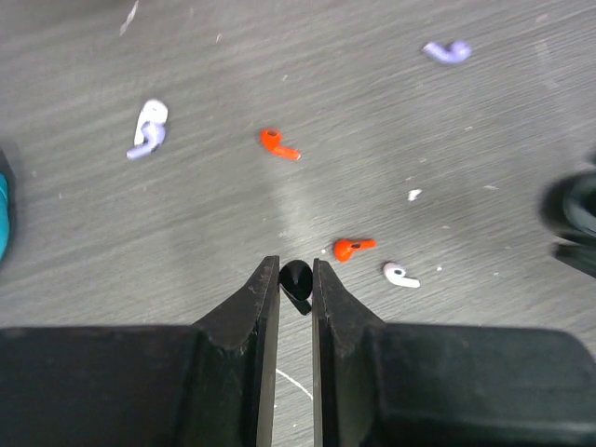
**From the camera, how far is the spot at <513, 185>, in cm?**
Roughly 29.1 centimetres.

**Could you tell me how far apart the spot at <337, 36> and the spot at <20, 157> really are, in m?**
Roughly 0.239 metres.

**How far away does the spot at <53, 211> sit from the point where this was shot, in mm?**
Roughly 255 millimetres.

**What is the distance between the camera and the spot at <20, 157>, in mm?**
Roughly 250 millimetres.

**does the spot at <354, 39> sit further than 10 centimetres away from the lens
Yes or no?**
Yes.

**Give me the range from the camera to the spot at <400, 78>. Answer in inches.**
Roughly 10.8 inches.

